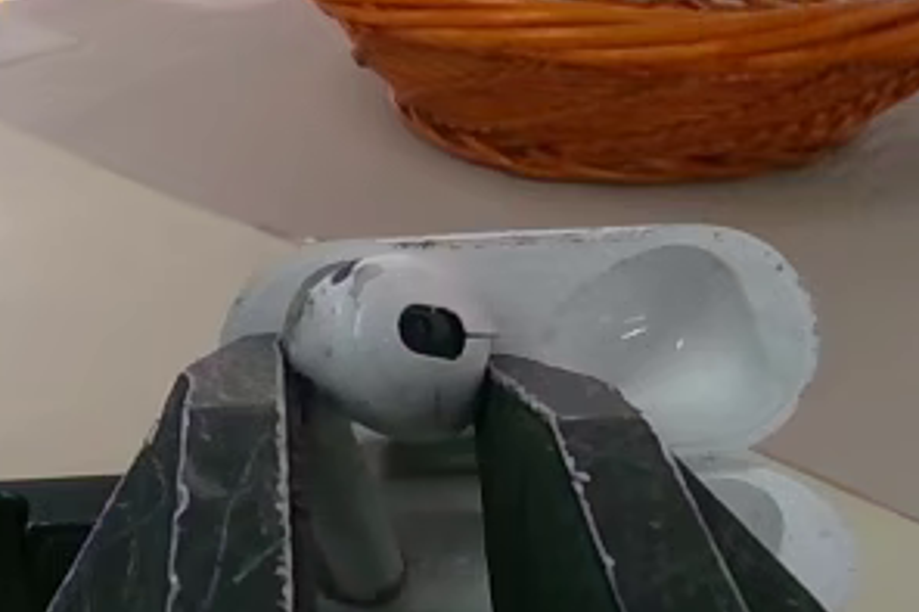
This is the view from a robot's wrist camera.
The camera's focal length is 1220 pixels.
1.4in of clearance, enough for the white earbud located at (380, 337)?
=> yes
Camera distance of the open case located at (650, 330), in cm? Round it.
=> approx. 11cm
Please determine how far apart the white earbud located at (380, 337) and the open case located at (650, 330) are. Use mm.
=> approx. 27mm
